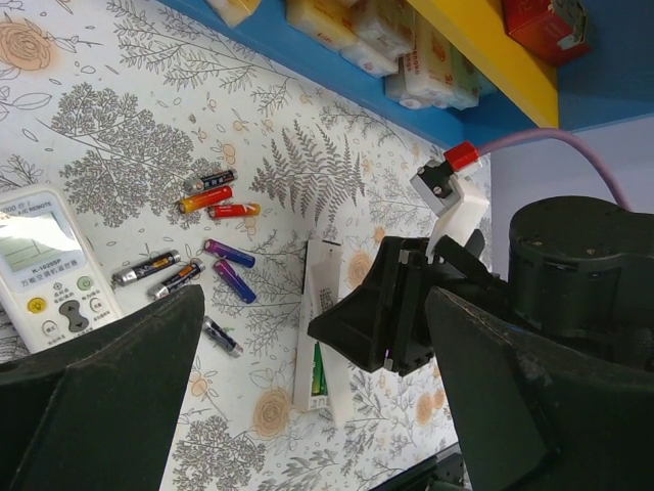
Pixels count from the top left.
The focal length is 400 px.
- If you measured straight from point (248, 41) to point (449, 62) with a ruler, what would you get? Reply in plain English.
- Roughly 25.2 cm in a straight line.
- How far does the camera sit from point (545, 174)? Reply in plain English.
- 70.5 cm or so.
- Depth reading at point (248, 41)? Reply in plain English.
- That's 33.2 cm.
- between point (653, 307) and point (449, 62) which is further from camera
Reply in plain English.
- Point (449, 62) is the more distant one.
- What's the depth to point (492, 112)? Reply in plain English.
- 58.3 cm.
